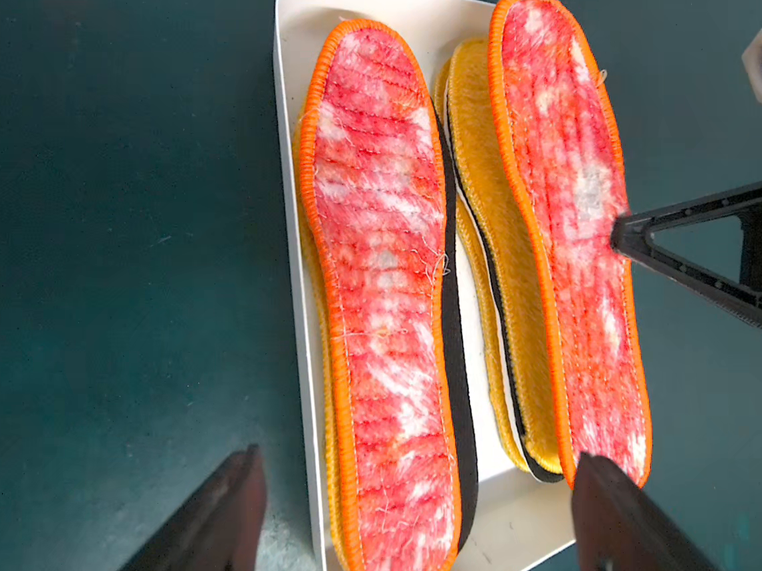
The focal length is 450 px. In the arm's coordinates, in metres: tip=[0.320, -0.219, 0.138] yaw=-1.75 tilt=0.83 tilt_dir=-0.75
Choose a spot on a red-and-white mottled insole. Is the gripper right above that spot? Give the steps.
Red-and-white mottled insole: pixel (377, 153)
Spot straight below the gripper: (282, 402)
Error right in the picture ≈ 0.027 m
Error up in the picture ≈ 0.102 m
Picture right, in the arm's axes = (cos(yaw), sin(yaw)) = (cos(-1.75), sin(-1.75)) = (-0.178, -0.984)
Picture up, in the arm's axes = (-sin(yaw), cos(yaw)) = (0.984, -0.178)
Move = error right * picture right + error up * picture up = 0.027 * (-0.178, -0.984) + 0.102 * (0.984, -0.178) = (0.096, -0.045) m
New position = tip + move = (0.320, -0.219) + (0.096, -0.045) = (0.416, -0.264) m
Length of the move = sqrt(0.096^2 + (-0.045)^2) = 0.106 m
Lined up (within 0.02 m)? 0.106 >= 0.02, so no
